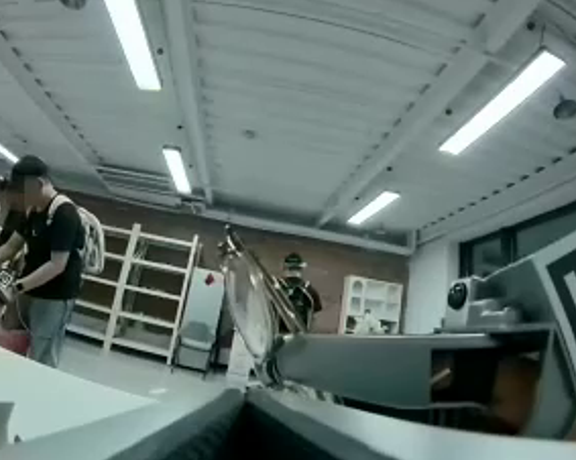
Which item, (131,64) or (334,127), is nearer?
(131,64)

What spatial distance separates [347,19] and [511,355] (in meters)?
2.215

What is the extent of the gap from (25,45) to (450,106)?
12.727 ft

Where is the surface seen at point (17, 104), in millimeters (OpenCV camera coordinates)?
(-3358, -1639, 2839)

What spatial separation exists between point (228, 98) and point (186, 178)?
1.366m

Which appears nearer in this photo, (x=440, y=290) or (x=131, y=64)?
(x=131, y=64)

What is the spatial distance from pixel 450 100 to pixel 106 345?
496.9 cm

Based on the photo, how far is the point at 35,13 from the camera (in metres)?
1.674

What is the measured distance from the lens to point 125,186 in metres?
4.312

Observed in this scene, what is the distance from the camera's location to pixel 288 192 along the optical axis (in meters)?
4.562

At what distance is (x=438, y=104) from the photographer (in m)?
2.205

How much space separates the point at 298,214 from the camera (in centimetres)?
492.4

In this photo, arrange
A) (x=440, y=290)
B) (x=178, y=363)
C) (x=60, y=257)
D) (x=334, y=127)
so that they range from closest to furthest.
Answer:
(x=60, y=257) < (x=334, y=127) < (x=178, y=363) < (x=440, y=290)

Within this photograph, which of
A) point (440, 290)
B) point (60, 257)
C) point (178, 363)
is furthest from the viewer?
point (440, 290)

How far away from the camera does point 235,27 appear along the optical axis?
6.371 feet

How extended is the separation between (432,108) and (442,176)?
4.825 feet

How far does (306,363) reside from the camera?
5.89 inches

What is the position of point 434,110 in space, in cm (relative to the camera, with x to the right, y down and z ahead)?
(117.5, -93.7, 228.9)

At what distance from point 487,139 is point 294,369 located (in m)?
3.361

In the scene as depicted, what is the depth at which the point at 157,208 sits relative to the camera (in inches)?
180.81

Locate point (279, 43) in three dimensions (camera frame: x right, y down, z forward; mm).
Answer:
(-30, -1364, 2060)

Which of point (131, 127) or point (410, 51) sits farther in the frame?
point (131, 127)

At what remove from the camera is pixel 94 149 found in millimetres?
3985
